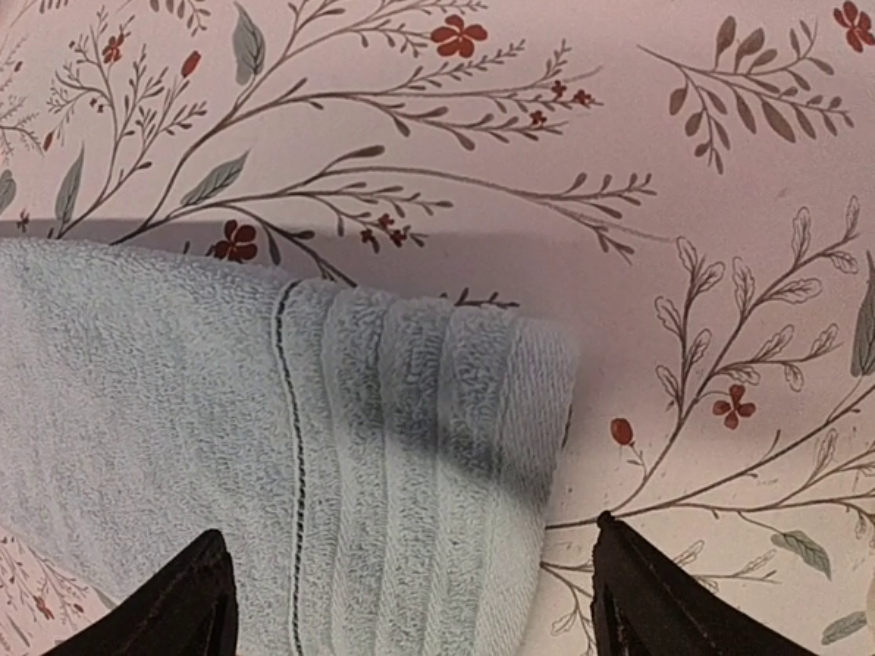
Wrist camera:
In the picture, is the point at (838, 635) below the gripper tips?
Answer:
Yes.
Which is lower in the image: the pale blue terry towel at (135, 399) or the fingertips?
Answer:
The fingertips.
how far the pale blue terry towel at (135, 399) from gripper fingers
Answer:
Approximately 11.4cm.
